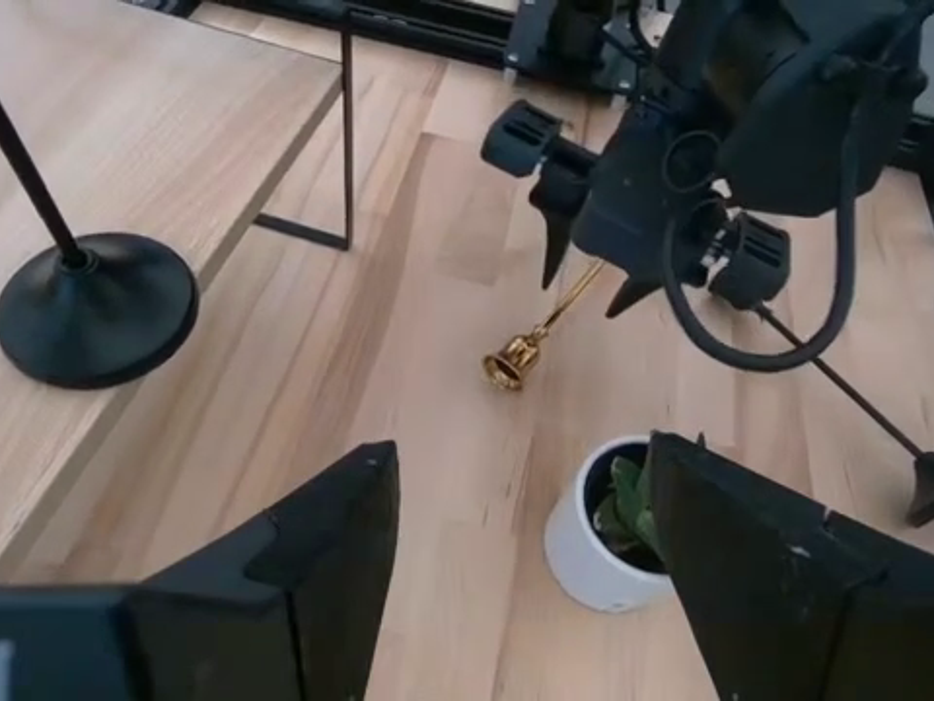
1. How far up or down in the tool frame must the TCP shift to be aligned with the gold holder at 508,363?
down by 8.4 cm
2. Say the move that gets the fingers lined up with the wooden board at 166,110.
left by 15.9 cm and up by 6.4 cm
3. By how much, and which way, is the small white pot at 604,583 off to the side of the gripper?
right by 5.5 cm
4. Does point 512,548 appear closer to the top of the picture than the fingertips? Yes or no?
no
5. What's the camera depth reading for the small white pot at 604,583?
~31.3 cm
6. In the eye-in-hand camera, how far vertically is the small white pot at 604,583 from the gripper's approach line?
down by 15.7 cm
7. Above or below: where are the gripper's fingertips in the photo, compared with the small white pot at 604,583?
above
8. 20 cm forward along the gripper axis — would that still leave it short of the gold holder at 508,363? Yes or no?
yes
